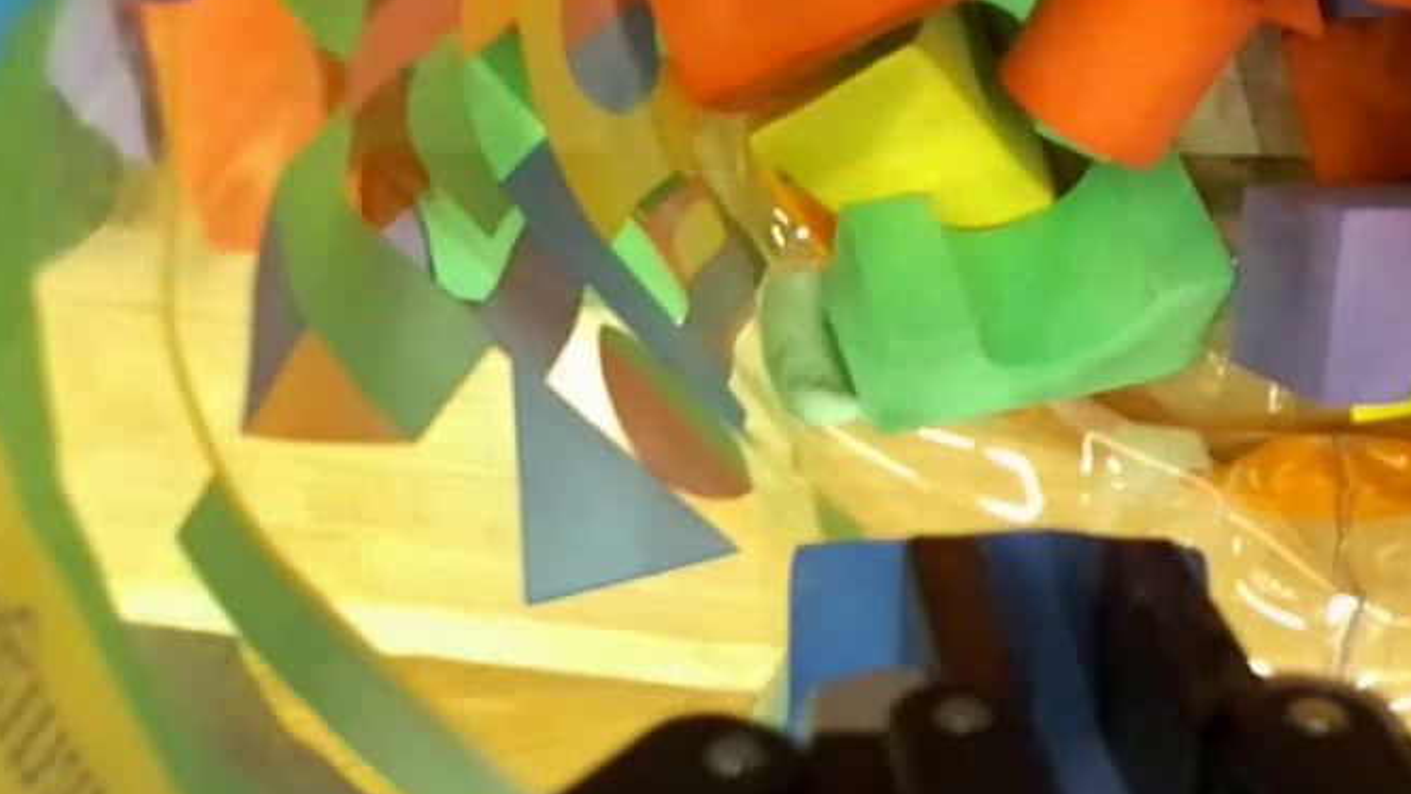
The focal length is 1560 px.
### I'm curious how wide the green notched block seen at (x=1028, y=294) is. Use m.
0.039 m

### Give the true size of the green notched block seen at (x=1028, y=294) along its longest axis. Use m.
Probably 0.084 m.

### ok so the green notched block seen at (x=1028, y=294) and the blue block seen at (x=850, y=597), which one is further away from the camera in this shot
The green notched block, I'd say.

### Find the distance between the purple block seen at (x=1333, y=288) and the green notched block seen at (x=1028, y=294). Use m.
That's roughly 0.059 m.

